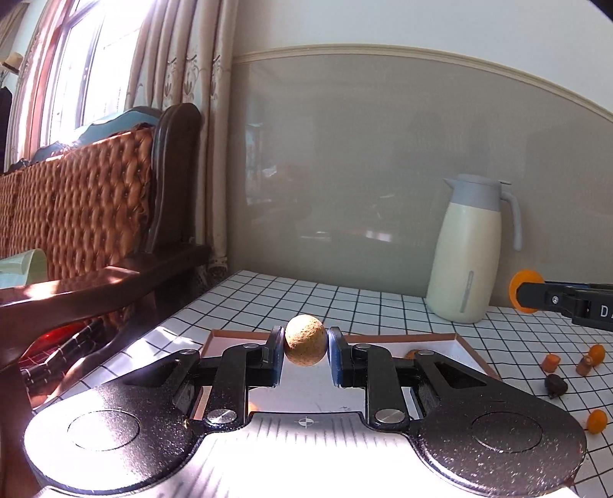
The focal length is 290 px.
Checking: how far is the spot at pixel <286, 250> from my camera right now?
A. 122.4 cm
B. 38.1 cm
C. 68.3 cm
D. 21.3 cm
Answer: C. 68.3 cm
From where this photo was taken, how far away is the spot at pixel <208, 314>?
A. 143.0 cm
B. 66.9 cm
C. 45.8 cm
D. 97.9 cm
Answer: C. 45.8 cm
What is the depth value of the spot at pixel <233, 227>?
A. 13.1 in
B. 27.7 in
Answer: B. 27.7 in
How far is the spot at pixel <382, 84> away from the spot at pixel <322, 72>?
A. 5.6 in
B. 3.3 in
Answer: A. 5.6 in
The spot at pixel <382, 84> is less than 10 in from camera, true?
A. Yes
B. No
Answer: B. No
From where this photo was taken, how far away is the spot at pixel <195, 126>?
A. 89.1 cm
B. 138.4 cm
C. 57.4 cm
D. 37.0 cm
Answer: C. 57.4 cm
